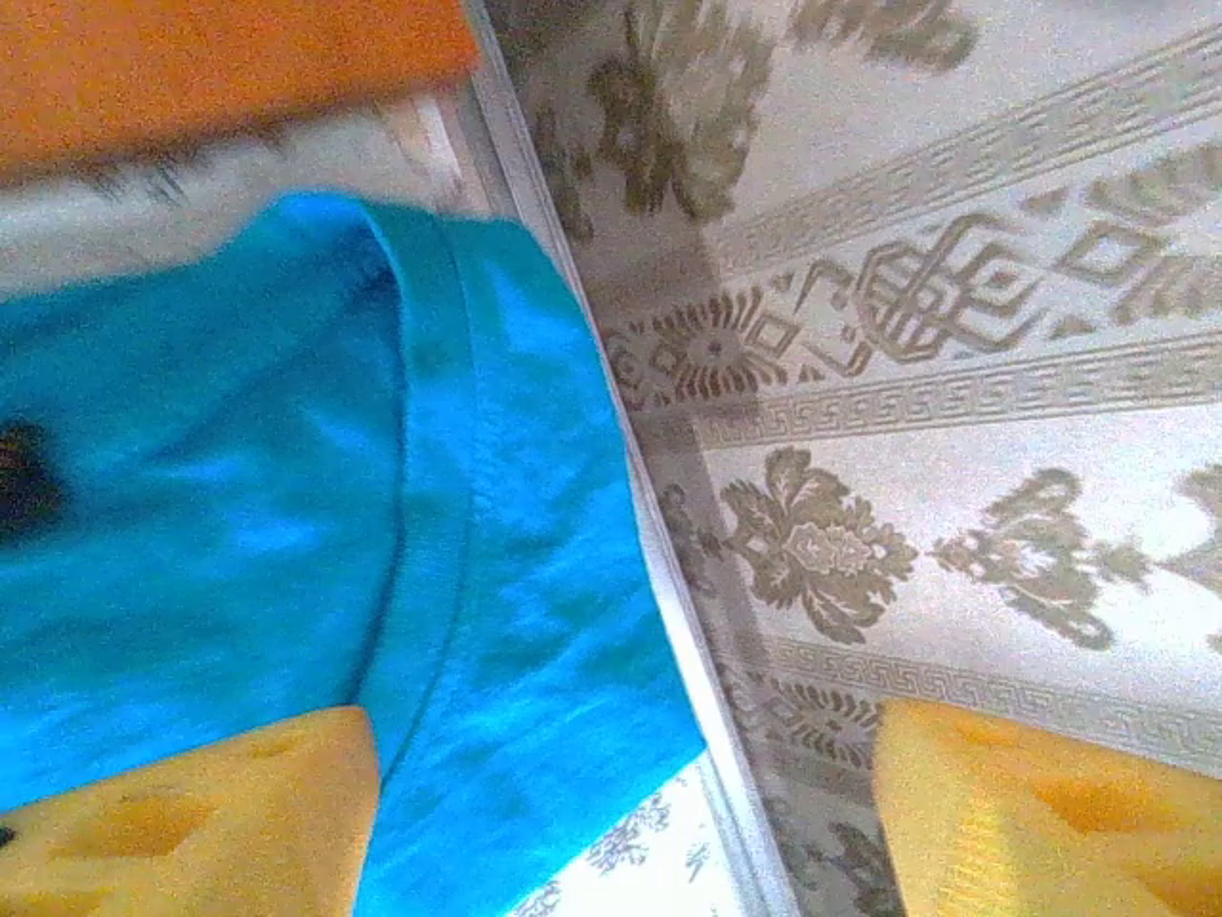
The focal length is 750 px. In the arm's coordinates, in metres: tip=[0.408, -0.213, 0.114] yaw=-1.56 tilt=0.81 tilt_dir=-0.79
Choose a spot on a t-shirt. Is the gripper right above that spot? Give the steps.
T-shirt: at (230, 497)
Going straight down, the gripper lands at: (415, 666)
Error right in the picture ≈ -0.034 m
Error up in the picture ≈ 0.032 m
Picture right, in the arm's axes = (cos(yaw), sin(yaw)) = (cos(-1.56), sin(-1.56)) = (0.011, -1.000)
Picture up, in the arm's axes = (-sin(yaw), cos(yaw)) = (1.000, 0.011)
Move = error right * picture right + error up * picture up = -0.034 * (0.011, -1.000) + 0.032 * (1.000, 0.011) = (0.032, 0.034) m
New position = tip + move = (0.408, -0.213) + (0.032, 0.034) = (0.440, -0.179) m
Distance to move = sqrt(0.032^2 + 0.034^2) = 0.047 m
Lined up (within 0.02 m)? 0.047 >= 0.02, so no
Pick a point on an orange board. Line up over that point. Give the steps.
Orange board: at (210, 58)
Going straight down, the gripper lands at: (415, 666)
Error right in the picture ≈ -0.038 m
Error up in the picture ≈ 0.121 m
Picture right, in the arm's axes = (cos(yaw), sin(yaw)) = (cos(-1.56), sin(-1.56)) = (0.011, -1.000)
Picture up, in the arm's axes = (-sin(yaw), cos(yaw)) = (1.000, 0.011)
Move = error right * picture right + error up * picture up = -0.038 * (0.011, -1.000) + 0.121 * (1.000, 0.011) = (0.121, 0.039) m
New position = tip + move = (0.408, -0.213) + (0.121, 0.039) = (0.529, -0.174) m
Distance to move = sqrt(0.121^2 + 0.039^2) = 0.127 m
Lined up to begin with (within 0.02 m)? 0.127 >= 0.02, so no
